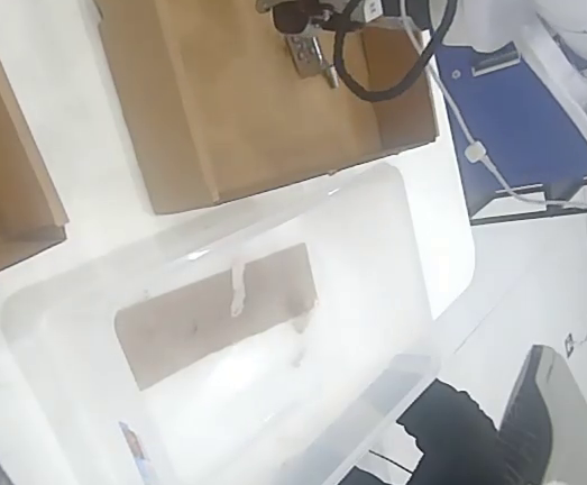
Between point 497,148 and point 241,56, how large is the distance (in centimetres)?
103.3

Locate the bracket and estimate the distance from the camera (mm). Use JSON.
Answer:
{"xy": [306, 63], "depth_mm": 523}

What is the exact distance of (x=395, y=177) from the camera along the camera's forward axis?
47.1 centimetres

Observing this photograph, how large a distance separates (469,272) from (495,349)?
1945 mm

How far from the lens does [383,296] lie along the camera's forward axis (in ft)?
1.71

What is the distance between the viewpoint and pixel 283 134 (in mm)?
504

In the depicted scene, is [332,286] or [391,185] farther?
[332,286]

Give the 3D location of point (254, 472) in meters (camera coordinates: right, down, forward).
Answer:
(-0.032, 0.191, 0.426)

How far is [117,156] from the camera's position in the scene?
382 mm

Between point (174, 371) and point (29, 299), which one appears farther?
point (174, 371)

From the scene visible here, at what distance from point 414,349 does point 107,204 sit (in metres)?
0.30

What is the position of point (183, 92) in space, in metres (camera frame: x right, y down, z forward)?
(-0.068, -0.091, 0.344)

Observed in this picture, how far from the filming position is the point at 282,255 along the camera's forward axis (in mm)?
495

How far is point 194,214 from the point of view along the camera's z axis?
426 millimetres

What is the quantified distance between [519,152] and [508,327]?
1570mm

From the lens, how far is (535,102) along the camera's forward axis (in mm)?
1258

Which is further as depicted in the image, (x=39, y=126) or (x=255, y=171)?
(x=255, y=171)

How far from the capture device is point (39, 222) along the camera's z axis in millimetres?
280
